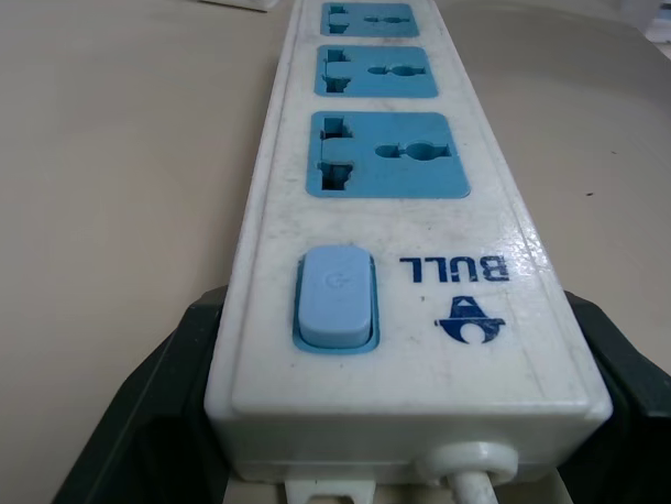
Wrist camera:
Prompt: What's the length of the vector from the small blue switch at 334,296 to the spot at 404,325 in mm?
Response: 11

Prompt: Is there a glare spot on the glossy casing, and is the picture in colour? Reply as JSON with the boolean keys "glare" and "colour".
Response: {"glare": true, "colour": true}

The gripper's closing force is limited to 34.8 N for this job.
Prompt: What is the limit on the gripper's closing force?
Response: The closing force is limited to 34.8 N.

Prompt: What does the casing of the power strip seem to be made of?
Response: Hard plastic

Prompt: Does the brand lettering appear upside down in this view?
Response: Yes, the lettering appears upside down.

